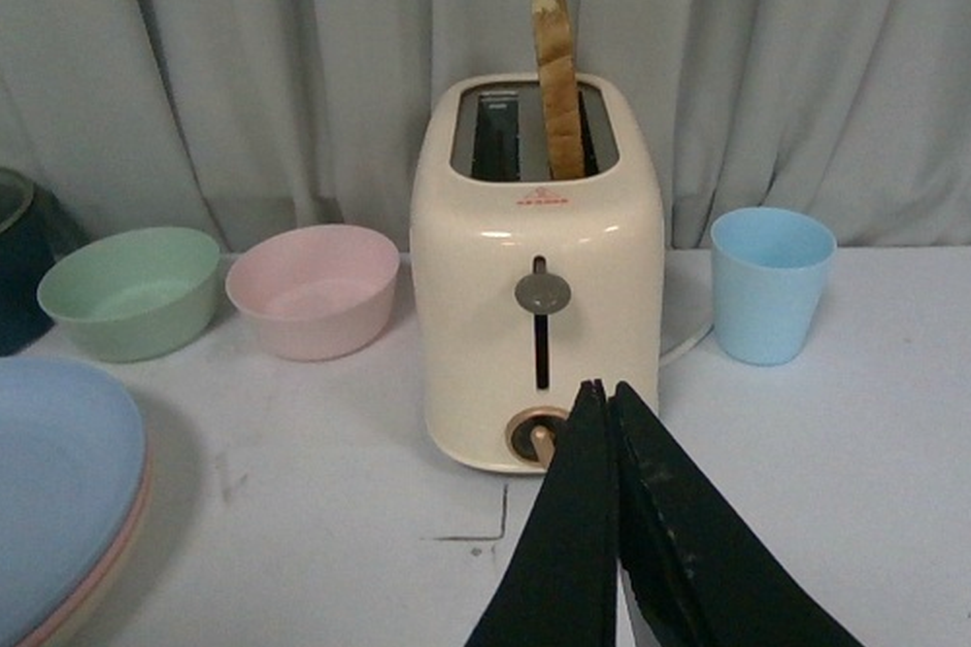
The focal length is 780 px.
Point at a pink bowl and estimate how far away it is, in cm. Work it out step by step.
Location: (313, 286)
Edge pixels: (228, 293), (393, 293)
Size in the image = 393 − 228 = 165 px
Real size ≈ 11.0 cm
Depth = focal length × real size ÷ size in the image = 780 × 11.0 ÷ 165 = 52.0 cm
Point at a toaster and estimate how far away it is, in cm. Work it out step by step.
Location: (535, 267)
Edge pixels: (412, 272), (663, 272)
Size in the image = 663 − 412 = 251 px
Real size ≈ 12.1 cm
Depth = focal length × real size ÷ size in the image = 780 × 12.1 ÷ 251 = 37.6 cm
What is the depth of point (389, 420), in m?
0.463
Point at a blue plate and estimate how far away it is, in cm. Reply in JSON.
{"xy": [16, 451], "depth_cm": 43.4}
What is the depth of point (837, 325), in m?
0.534
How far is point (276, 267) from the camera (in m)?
0.565
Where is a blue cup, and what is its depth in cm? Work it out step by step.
Location: (771, 251)
Edge pixels: (773, 208), (773, 364)
Size in the image = 364 − 208 = 156 px
Real size ≈ 10.1 cm
Depth = focal length × real size ÷ size in the image = 780 × 10.1 ÷ 156 = 50.5 cm
